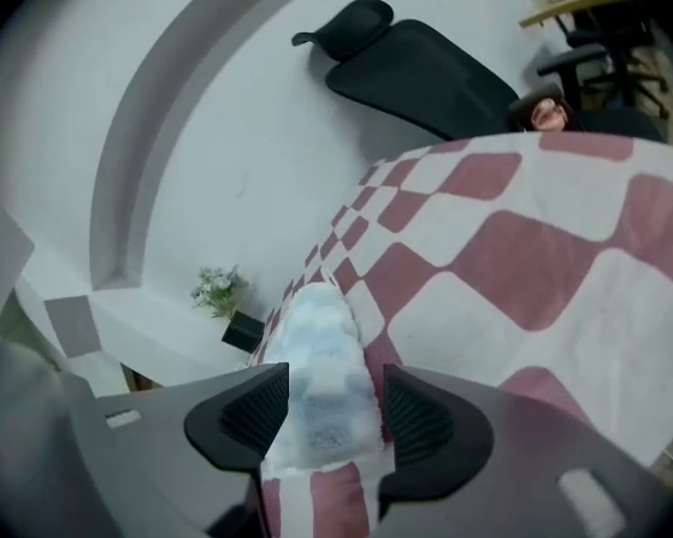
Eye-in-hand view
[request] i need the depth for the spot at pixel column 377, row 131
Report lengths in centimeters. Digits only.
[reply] 49.4
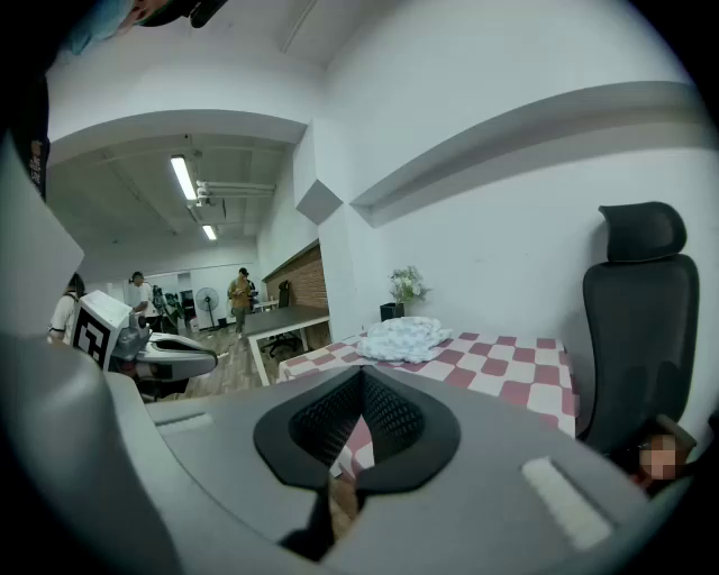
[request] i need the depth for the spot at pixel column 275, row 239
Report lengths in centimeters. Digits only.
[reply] 284.1
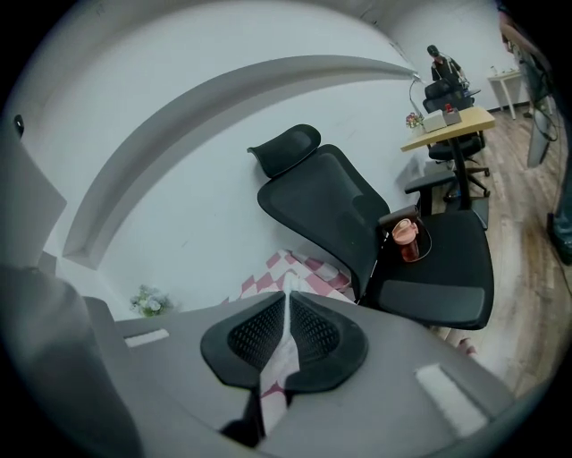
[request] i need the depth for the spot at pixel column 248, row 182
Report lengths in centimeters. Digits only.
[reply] 56.3
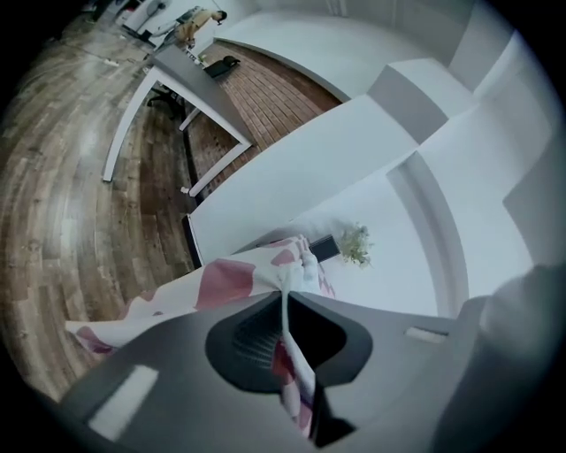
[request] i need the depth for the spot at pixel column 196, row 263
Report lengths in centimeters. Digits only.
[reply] 83.9
